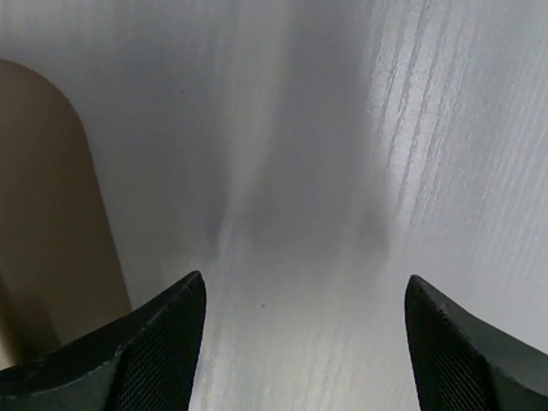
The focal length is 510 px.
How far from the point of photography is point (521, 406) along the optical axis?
0.211 ft

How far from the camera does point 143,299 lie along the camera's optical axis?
0.168 meters

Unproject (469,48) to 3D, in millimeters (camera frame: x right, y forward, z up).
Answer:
(53, 135, 43)

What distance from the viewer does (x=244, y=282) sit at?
16.6cm

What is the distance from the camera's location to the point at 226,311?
0.170 m

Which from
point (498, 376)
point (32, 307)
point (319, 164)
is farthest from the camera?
point (319, 164)

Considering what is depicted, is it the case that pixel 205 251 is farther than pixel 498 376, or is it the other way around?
pixel 205 251

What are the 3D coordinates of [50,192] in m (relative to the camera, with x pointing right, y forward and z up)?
(-0.057, 0.133, 0.003)

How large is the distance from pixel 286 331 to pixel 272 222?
0.043 m

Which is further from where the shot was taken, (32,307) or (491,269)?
(491,269)

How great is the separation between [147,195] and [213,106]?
34mm

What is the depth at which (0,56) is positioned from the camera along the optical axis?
13.7 centimetres

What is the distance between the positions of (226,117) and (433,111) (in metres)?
0.059

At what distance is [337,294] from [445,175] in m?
0.053

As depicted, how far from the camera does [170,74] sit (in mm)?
138

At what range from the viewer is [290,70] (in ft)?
0.452

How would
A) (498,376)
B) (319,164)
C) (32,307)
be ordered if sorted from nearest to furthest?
(498,376)
(32,307)
(319,164)

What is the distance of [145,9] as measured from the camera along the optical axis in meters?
0.132

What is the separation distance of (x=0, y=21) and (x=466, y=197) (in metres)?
0.137

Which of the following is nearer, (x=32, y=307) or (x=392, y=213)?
(x=32, y=307)

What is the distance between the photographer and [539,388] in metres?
0.066

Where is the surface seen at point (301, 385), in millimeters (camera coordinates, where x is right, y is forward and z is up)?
(10, 185, -67)

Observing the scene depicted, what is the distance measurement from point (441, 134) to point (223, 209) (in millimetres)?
68
